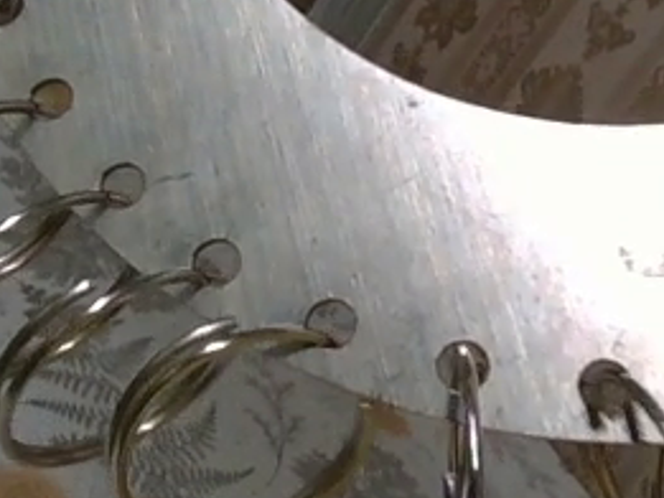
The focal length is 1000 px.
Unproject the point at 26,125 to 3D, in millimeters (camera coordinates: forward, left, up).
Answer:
(98, 29, 12)

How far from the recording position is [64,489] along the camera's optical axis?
41.9 centimetres

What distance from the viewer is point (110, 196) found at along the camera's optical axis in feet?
0.31

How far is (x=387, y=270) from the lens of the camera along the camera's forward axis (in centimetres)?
9.0

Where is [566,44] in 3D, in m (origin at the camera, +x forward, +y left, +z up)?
(0.743, -0.179, 0.157)

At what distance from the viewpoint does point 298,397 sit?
0.56 meters

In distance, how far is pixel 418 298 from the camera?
0.09 m

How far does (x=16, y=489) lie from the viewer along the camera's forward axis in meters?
0.41

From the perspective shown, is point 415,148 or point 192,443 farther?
point 192,443

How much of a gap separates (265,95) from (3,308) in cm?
41.0

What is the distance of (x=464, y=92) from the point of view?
0.81 meters

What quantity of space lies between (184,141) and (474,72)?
0.73m

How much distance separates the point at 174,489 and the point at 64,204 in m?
0.37

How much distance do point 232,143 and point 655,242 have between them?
0.04 m

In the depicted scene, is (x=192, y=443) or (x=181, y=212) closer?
(x=181, y=212)

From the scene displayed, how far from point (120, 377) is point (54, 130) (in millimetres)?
407

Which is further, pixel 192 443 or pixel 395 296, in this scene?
pixel 192 443

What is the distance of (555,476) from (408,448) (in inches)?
4.96

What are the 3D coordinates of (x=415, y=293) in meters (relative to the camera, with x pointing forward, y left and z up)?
(0.089, -0.008, -0.004)

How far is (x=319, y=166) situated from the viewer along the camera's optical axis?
0.09 meters

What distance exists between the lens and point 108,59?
9.8 cm
